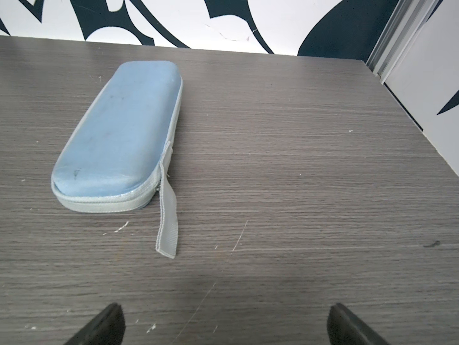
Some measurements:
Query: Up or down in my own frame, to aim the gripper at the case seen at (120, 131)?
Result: The gripper should go up.
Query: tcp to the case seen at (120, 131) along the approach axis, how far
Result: Estimated 110 millimetres.
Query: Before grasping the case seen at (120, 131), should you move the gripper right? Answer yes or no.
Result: no
